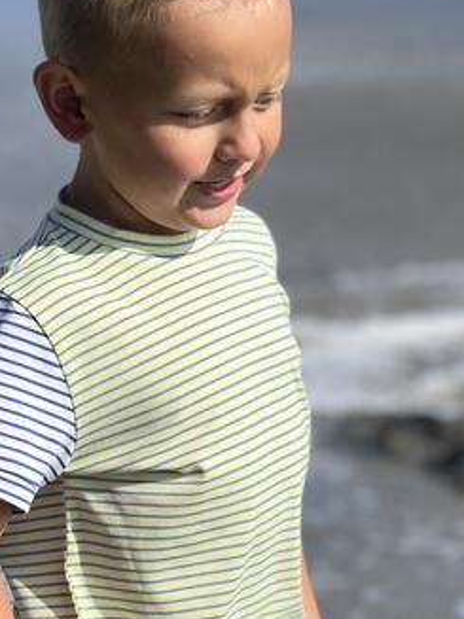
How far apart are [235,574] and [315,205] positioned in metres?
5.48

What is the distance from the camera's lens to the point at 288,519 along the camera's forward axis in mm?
1834

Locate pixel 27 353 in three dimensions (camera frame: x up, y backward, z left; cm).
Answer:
(-4, -162, 19)

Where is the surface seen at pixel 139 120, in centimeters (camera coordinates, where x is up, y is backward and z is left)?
(18, -164, 9)

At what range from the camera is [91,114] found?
5.46 ft

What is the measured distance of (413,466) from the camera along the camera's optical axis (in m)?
4.28

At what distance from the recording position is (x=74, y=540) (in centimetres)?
171

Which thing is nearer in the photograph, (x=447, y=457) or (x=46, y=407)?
(x=46, y=407)

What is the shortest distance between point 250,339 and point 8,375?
0.29 meters

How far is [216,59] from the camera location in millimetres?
1605

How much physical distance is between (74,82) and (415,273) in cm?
464

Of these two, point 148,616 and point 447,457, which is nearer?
point 148,616

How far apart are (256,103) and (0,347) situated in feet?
1.13

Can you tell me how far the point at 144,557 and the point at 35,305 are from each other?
0.29 meters

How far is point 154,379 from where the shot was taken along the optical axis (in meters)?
1.68

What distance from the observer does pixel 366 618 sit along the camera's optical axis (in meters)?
3.53

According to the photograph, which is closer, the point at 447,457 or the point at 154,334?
the point at 154,334

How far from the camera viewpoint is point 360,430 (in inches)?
177

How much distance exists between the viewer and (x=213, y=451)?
173 cm

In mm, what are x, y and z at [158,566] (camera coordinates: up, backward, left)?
(-261, -1724, 75)

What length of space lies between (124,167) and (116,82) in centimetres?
9
